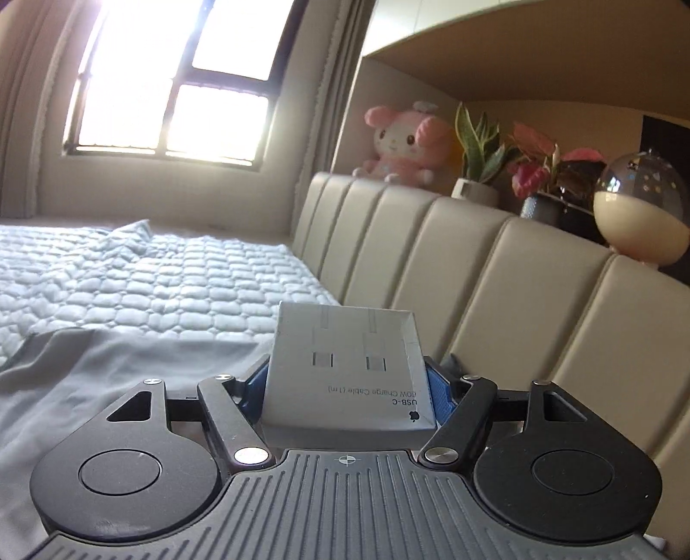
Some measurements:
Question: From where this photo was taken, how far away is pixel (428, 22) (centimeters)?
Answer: 74.9

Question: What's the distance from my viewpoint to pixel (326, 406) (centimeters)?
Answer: 10.9

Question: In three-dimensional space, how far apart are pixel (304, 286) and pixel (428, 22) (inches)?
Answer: 37.0

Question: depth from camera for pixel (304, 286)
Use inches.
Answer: 36.3

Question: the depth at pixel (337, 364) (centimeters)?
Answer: 12.3

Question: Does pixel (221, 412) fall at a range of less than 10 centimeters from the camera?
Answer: yes

